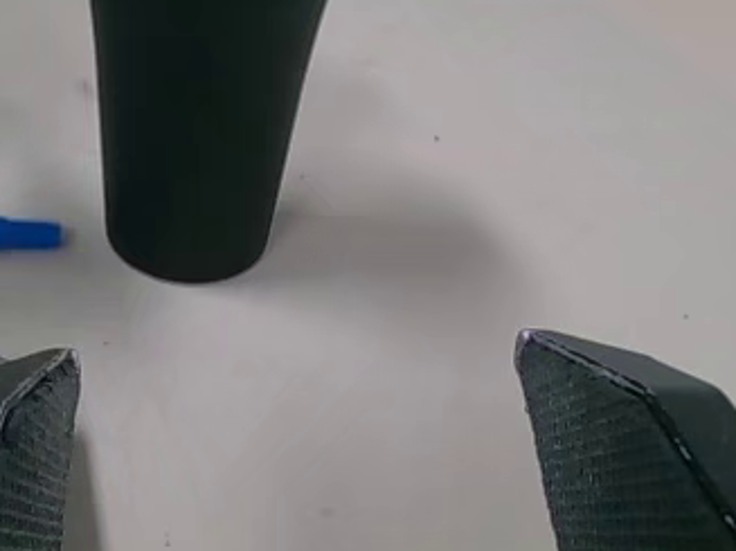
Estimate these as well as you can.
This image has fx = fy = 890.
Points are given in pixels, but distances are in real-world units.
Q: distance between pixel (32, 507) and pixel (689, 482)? 0.055 metres or so.
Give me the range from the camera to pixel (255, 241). It's roughly 0.318 metres from the lens.
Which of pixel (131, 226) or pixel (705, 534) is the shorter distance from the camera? The nearer one is pixel (705, 534).
